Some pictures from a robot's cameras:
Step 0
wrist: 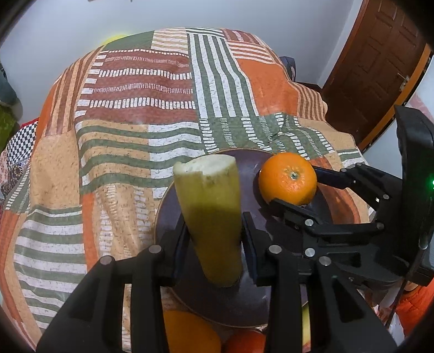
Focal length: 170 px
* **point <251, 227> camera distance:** 9.8 centimeters
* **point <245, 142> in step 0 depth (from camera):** 24.9 centimeters
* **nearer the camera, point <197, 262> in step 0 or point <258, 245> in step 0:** point <258, 245> in step 0
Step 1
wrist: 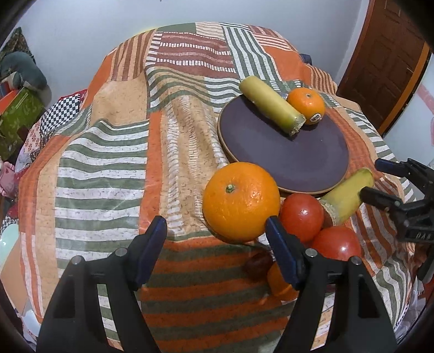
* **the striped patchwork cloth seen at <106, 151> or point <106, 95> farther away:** point <106, 95>
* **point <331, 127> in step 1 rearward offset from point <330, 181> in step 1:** 4.9 centimeters
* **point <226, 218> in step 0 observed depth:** 8.8 centimeters
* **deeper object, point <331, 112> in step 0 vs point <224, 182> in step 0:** point <331, 112> in step 0
